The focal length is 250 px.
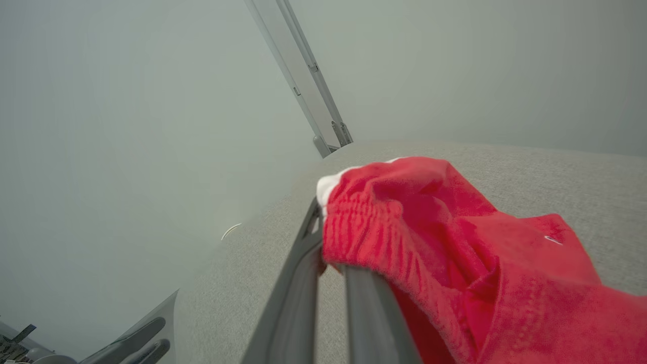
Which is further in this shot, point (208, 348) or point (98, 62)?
point (98, 62)

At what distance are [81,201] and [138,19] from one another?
0.45m

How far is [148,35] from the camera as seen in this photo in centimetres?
55.3

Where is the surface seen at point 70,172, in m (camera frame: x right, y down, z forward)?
(-0.586, -0.021, 0.546)

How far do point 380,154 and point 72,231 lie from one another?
74.4cm

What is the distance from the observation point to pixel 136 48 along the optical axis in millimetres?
548

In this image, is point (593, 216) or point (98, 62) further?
point (98, 62)

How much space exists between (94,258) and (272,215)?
1.776 feet

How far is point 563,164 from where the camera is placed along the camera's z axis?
222 mm

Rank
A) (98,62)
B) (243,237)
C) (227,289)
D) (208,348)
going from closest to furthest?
1. (208,348)
2. (227,289)
3. (243,237)
4. (98,62)

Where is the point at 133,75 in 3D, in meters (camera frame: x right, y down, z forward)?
(-0.441, -0.246, 0.556)

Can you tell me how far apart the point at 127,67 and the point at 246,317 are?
61.5 centimetres

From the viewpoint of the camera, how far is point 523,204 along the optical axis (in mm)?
209

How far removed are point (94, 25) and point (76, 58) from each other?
0.269ft

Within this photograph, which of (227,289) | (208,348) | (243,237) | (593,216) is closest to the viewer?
(593,216)

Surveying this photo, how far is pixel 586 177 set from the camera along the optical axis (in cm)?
20.0

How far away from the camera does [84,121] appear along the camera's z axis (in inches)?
20.99

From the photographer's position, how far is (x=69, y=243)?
578mm

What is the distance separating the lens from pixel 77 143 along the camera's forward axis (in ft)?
1.76

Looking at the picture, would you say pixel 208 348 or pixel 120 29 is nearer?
pixel 208 348

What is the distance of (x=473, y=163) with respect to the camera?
0.927 ft

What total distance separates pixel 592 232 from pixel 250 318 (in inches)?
12.12

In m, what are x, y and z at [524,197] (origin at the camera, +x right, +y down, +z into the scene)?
(0.178, 0.015, 0.214)
